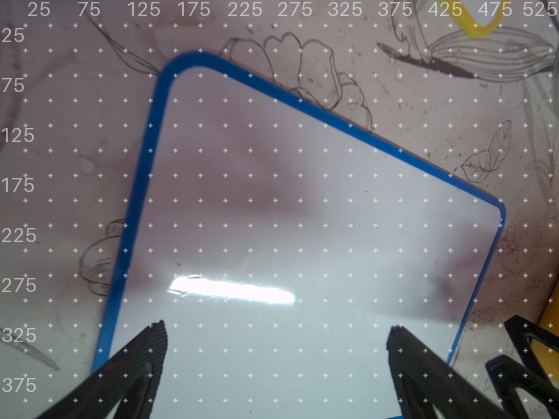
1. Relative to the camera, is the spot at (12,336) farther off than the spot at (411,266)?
No.
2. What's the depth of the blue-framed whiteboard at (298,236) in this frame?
0.145 m.
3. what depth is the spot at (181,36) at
0.099 m.
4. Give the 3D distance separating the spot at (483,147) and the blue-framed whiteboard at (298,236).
0.178 m.
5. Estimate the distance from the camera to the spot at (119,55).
0.093 m.
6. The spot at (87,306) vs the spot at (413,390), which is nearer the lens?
The spot at (413,390).
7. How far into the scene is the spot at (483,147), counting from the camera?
0.196 m.
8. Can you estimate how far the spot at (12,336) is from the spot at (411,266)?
0.241 m.
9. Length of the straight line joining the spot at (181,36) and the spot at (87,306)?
0.121 m.
